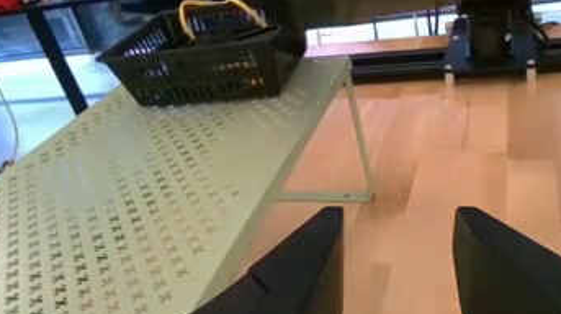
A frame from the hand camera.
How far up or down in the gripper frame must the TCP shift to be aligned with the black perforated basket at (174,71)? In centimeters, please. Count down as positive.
3.6

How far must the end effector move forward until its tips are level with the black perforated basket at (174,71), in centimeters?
31.1

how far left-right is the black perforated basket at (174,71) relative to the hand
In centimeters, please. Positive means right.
-14.8

